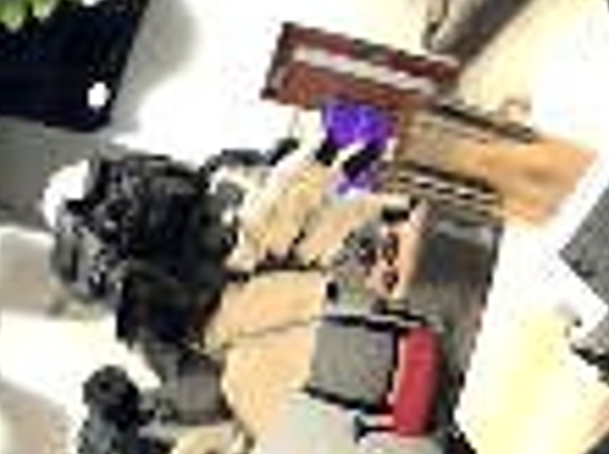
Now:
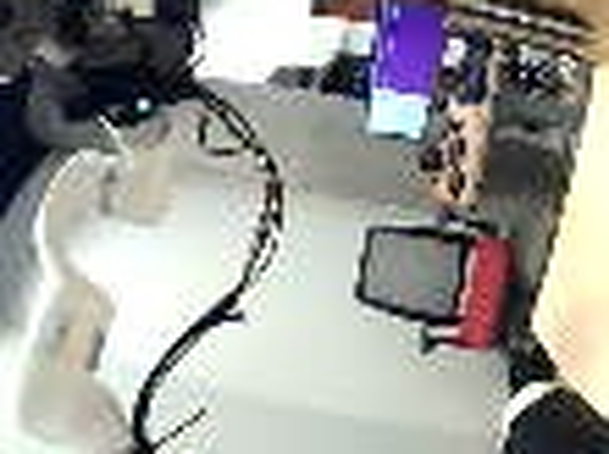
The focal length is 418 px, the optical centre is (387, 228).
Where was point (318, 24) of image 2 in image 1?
[266, 110]
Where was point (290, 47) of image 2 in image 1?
[237, 130]
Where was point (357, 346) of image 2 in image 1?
[294, 433]
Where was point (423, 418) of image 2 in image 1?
out of view
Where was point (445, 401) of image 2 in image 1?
out of view
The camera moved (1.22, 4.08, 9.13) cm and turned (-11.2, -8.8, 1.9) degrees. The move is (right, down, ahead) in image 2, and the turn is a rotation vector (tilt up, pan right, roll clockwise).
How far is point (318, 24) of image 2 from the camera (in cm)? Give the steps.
In image 1: (266, 110)
Lens distortion: too large to triangulate
Depth ≈ 362.4 cm
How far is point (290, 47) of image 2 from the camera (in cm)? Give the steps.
In image 1: (237, 130)
Lens distortion: too large to triangulate
Depth ≈ 368.7 cm
